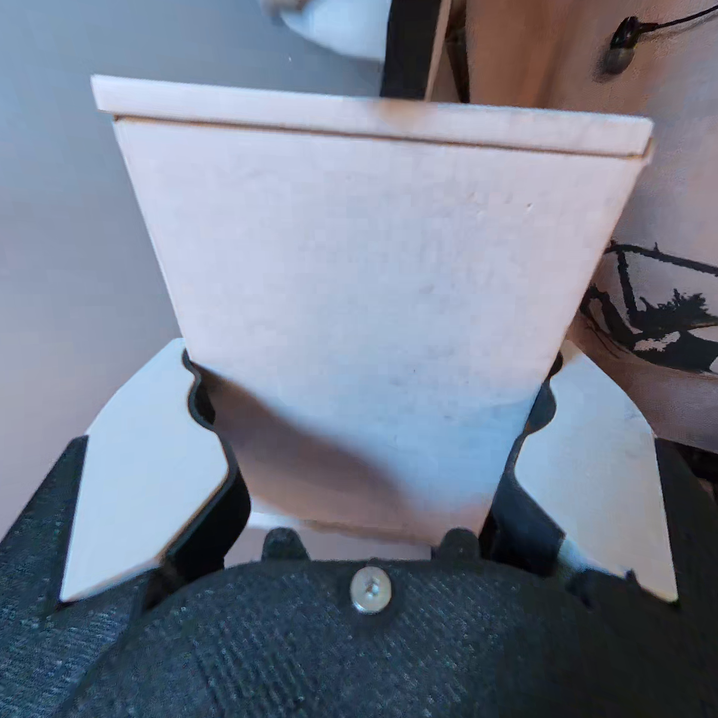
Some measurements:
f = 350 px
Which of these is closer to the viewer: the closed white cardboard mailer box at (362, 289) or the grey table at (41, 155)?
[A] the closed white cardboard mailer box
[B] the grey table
A
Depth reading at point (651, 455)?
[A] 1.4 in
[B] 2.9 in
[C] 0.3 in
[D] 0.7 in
B
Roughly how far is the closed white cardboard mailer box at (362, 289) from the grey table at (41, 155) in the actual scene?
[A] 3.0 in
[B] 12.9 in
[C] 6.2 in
C
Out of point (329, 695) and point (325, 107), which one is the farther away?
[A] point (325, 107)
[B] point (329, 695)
A
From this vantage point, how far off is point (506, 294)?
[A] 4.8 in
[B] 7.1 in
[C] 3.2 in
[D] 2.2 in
C
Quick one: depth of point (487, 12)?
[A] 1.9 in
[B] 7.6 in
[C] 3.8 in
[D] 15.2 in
B
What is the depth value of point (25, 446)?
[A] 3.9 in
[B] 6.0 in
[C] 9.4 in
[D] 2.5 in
B
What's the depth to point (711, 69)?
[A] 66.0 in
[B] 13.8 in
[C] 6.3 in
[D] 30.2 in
C
